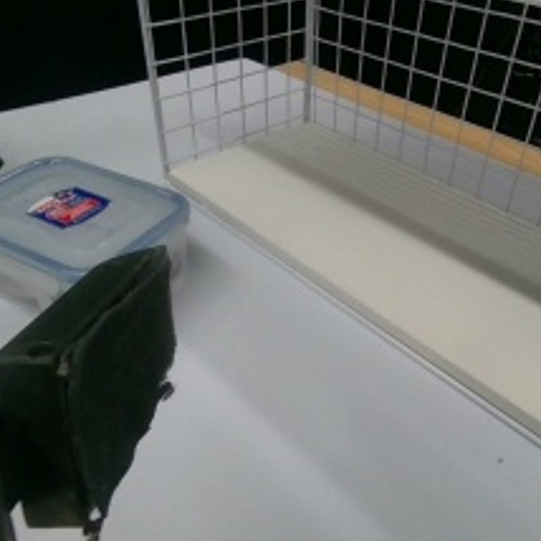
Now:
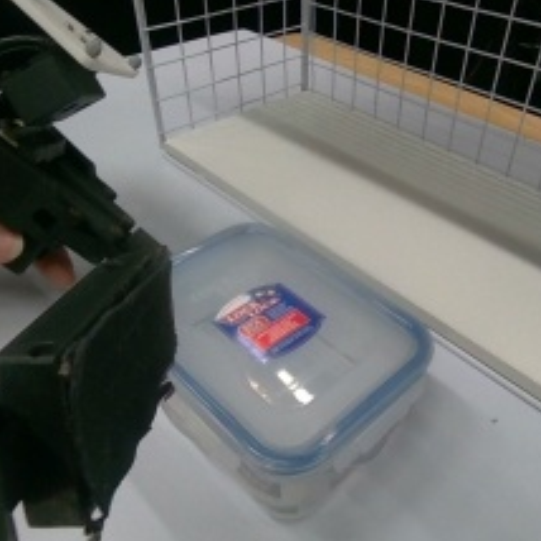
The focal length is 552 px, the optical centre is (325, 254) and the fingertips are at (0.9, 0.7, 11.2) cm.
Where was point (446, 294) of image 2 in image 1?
[450, 332]
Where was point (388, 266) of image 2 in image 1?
[391, 302]
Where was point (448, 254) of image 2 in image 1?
[451, 290]
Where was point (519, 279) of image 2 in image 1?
[522, 316]
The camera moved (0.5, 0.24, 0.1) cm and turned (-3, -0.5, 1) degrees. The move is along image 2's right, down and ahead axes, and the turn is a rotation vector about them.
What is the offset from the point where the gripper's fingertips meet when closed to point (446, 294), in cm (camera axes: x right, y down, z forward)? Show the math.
In image 1: (450, 332)
Lens distortion: small
With the camera's turn undone = (450, 332) rotated by (3, 0.5, -1) degrees = (455, 301)
Shift in x = 455 - 446 = 9 px, too small to triangulate
Estimated depth ≈ 29.9 cm
Right of the camera = (x - centre x) × depth / focal length = (446 - 325) × 29.9 / 552 = 6.6 cm
Down from the camera = (y - centre y) × depth / focal length = (294 - 254) × 29.9 / 552 = 2.2 cm
Offset = (right, down, depth) - fingertips = (6.6, 2.2, 29.9) - (0.9, 0.7, 11.2) = (5.7, 1.5, 18.7) cm
If I closed now, would that point be between the fingertips? no
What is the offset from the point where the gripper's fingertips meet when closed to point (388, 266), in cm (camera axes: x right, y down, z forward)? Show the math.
In image 1: (391, 302)
Lens distortion: small
With the camera's turn undone = (391, 302) rotated by (3, 0.5, -1) degrees = (396, 272)
Shift in x = 396 - 388 = 8 px, too small to triangulate
Estimated depth ≈ 31.5 cm
Right of the camera = (x - centre x) × depth / focal length = (388 - 325) × 31.5 / 552 = 3.6 cm
Down from the camera = (y - centre y) × depth / focal length = (266 - 254) × 31.5 / 552 = 0.7 cm
Offset = (right, down, depth) - fingertips = (3.6, 0.7, 31.5) - (0.9, 0.7, 11.2) = (2.7, 0.0, 20.3) cm
If I closed now, would that point be between the fingertips? no
